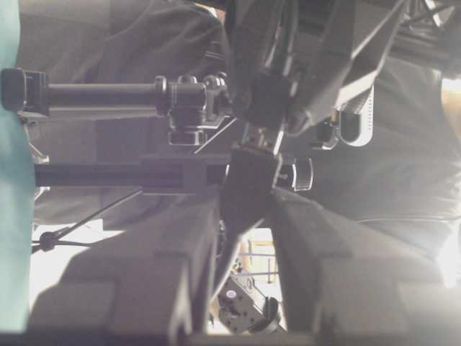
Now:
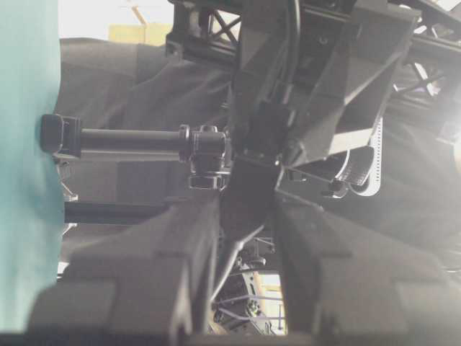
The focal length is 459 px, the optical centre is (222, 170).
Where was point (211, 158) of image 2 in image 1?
[191, 112]
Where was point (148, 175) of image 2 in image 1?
[129, 131]
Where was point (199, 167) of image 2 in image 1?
[178, 122]
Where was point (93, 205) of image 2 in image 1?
[65, 167]
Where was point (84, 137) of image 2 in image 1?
[51, 93]
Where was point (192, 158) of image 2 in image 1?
[171, 112]
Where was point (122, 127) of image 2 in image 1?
[99, 82]
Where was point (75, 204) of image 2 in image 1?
[46, 166]
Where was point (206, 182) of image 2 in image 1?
[187, 137]
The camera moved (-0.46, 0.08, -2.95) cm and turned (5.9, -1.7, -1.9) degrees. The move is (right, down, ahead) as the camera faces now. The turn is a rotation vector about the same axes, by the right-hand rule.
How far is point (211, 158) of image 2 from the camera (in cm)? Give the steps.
Match in image 1: (191, 112)
Lens distortion: small
With the camera's turn undone = (191, 112) rotated by (-5.9, 1.7, 1.9) degrees = (206, 159)
Parallax in x = 206 - 211 = -5 px, too small to triangulate
Depth by eye ≈ 49.0 cm
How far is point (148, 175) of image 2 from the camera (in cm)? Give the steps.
Match in image 1: (129, 131)
Lens distortion: small
With the camera's turn undone = (129, 131) rotated by (-5.9, 1.7, 1.9) degrees = (144, 176)
Parallax in x = 144 - 148 = -4 px, too small to triangulate
Depth by eye ≈ 92.8 cm
